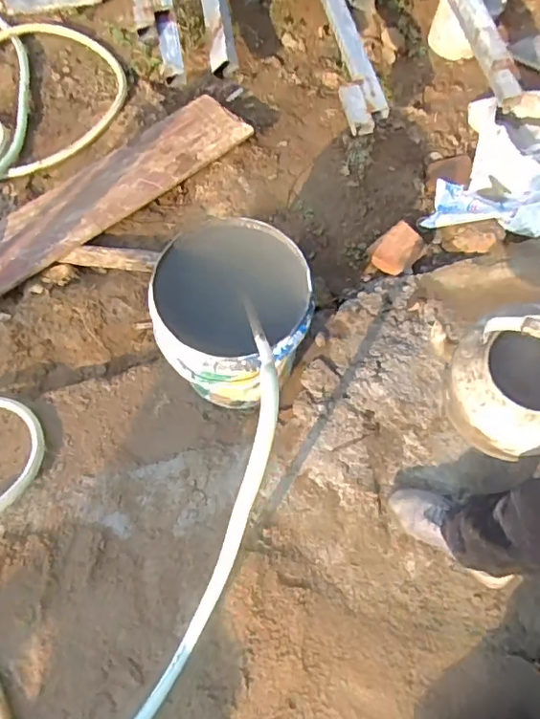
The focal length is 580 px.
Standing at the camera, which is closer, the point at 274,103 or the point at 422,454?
the point at 422,454

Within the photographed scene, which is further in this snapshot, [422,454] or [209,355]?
[422,454]

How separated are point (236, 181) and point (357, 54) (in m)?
0.479

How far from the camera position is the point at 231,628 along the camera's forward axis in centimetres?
113.6

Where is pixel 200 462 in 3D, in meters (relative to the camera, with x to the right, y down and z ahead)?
(-0.159, 0.235, 1.315)

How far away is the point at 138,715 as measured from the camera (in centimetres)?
107.3

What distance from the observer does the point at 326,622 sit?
1160mm

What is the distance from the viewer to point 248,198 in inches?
64.60

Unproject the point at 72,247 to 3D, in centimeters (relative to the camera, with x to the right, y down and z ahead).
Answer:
(-52.6, -30.0, 153.4)

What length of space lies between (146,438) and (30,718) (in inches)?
22.72

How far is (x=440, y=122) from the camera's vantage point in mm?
1798

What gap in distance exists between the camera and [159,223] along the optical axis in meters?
1.613

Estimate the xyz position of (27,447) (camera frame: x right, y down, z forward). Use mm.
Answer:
(-556, 203, 1320)

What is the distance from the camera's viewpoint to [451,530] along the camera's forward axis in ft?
3.660

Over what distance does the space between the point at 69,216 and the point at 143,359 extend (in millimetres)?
460

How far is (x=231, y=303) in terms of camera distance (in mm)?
1087

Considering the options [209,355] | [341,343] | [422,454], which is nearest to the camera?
[209,355]

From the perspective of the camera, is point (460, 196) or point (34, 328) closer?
point (34, 328)

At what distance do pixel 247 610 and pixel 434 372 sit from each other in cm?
68.7

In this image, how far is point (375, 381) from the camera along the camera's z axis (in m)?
1.378

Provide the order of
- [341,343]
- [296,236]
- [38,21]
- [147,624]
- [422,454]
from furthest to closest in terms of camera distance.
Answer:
[38,21] → [296,236] → [341,343] → [422,454] → [147,624]

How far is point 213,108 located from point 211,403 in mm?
910

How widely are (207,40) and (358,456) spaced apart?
1.441 m
